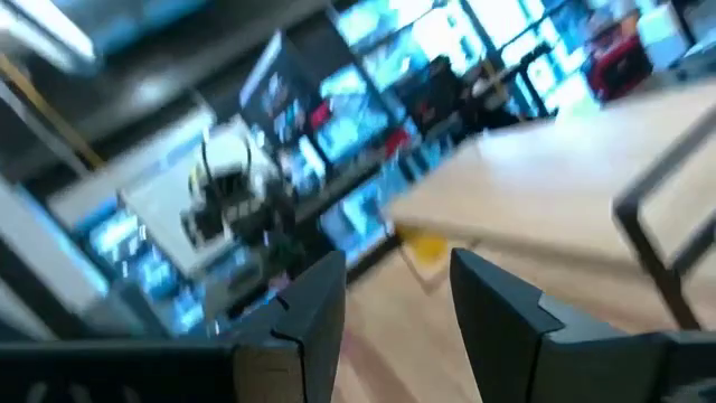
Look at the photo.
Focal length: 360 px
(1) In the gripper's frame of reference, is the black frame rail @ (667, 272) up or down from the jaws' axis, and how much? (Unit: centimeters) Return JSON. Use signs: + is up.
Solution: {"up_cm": -2.9}
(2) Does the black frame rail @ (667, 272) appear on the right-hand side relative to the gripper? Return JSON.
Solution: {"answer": true}
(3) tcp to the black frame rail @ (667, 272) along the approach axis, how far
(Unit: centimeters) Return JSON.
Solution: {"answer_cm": 4.2}
